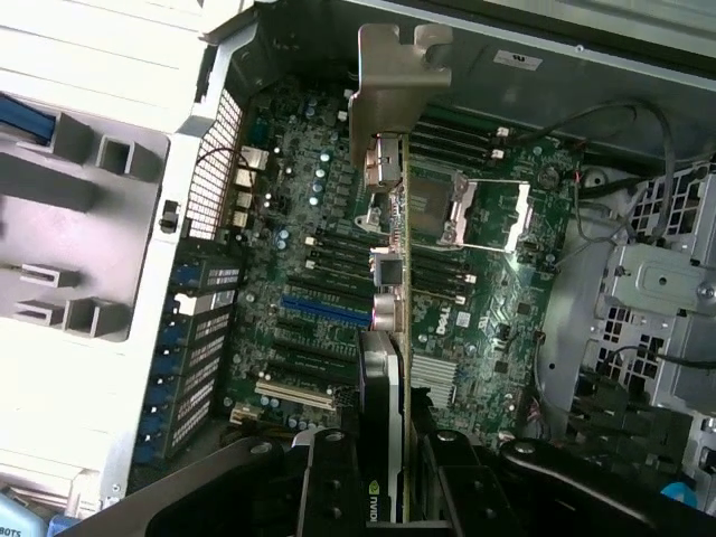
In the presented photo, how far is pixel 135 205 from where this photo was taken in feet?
1.39

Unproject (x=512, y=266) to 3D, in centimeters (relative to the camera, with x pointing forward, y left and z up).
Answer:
(41.2, -14.6, 0.7)

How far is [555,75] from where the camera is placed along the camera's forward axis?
1.010 feet

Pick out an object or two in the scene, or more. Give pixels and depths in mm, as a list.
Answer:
- gpu [386, 369]: 135 mm
- motherboard [324, 257]: 406 mm
- CPU socket [427, 207]: 408 mm

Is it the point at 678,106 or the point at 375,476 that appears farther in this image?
the point at 678,106

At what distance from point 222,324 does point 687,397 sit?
0.38 meters

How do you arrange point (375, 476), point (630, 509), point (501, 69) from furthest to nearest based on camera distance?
point (501, 69) → point (375, 476) → point (630, 509)

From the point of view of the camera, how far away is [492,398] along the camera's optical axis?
0.41 metres

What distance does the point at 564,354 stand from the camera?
42.8cm

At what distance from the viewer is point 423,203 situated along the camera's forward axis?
1.340ft

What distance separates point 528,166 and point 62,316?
0.46 meters

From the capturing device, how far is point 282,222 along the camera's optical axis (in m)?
0.41

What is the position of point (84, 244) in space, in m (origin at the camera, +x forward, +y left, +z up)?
(0.425, 0.265, 0.029)

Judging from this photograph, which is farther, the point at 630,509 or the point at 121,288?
the point at 121,288

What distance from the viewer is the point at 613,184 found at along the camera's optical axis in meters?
0.42

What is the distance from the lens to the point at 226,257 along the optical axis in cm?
36.0

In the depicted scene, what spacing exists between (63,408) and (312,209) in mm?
316

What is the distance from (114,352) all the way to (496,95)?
42.5 cm
